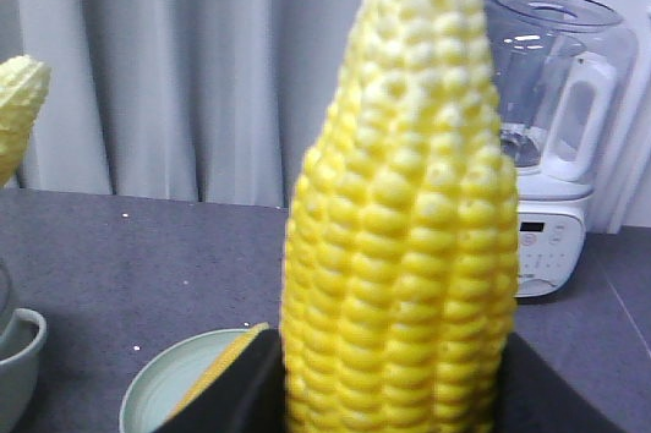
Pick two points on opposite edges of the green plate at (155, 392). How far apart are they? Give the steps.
Physical size ≈ 13.9 cm
Edge pixels: (120, 432), (209, 332)
Apparent size = √((209 − 120)² + (432 − 332)²) = 134 px
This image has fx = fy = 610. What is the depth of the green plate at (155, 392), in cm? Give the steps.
Depth = focal length × physical size ÷ apparent size = 610 × 13.9 ÷ 134 = 63.3 cm
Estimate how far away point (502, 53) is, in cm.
74.8
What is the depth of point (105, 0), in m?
0.795
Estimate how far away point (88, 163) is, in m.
0.890
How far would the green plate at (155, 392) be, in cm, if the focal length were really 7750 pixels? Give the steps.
Depth = focal length × physical size ÷ apparent size = 7750 × 13.9 ÷ 134 = 803.9 cm
